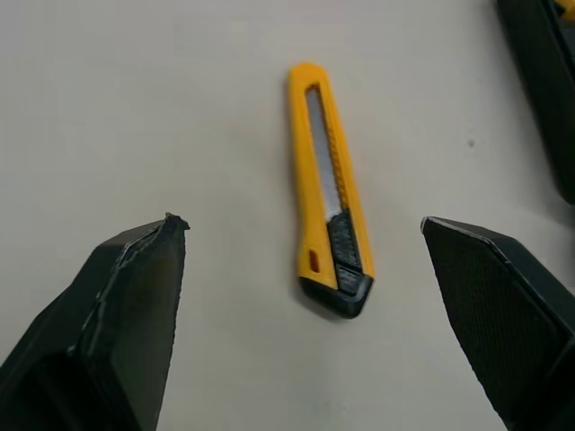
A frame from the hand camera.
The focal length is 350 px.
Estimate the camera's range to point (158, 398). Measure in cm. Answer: Point (158, 398) sits about 7.4cm away.
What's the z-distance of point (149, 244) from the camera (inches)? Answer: Its depth is about 2.9in.
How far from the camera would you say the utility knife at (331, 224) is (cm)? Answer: 17.9cm from the camera.
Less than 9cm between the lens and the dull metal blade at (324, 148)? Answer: nope
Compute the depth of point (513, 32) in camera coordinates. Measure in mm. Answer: Somewhere near 244mm.
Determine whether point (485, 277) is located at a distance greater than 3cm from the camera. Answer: yep
